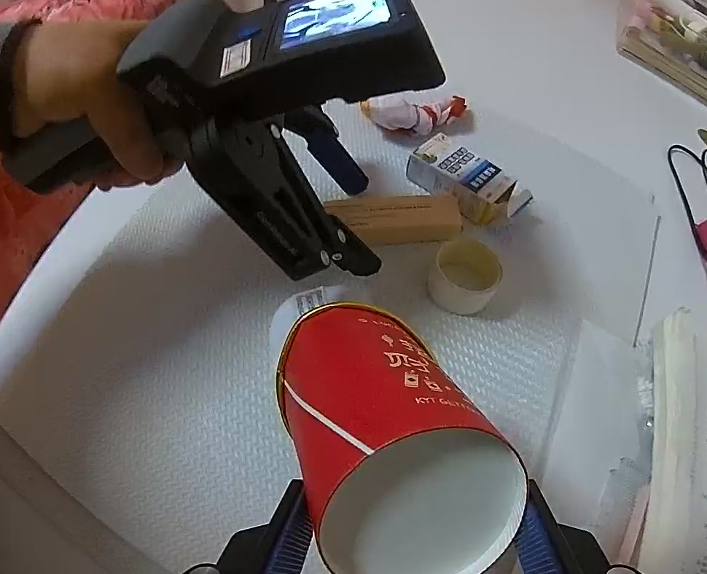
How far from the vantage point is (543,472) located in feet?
0.70

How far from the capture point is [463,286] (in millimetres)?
264

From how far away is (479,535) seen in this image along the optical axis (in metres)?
0.09

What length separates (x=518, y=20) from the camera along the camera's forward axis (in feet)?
1.67

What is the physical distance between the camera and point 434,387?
0.10m

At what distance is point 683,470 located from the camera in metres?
0.18

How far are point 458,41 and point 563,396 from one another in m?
0.41

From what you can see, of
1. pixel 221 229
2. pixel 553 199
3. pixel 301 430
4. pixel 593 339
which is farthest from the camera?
pixel 553 199

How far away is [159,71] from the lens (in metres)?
0.14

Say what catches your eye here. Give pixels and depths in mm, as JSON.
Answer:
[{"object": "red cup", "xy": [389, 432], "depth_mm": 85}]

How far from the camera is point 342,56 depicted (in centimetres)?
14.4

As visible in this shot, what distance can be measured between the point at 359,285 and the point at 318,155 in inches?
3.45

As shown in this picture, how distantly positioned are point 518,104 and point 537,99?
0.098ft

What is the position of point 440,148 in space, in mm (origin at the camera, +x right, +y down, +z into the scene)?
(58, -99, 304)

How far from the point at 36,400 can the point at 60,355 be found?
0.03 metres

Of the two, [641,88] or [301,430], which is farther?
[641,88]

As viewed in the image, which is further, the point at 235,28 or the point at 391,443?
the point at 235,28

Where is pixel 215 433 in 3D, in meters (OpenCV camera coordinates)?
(-0.076, 0.075, 0.224)
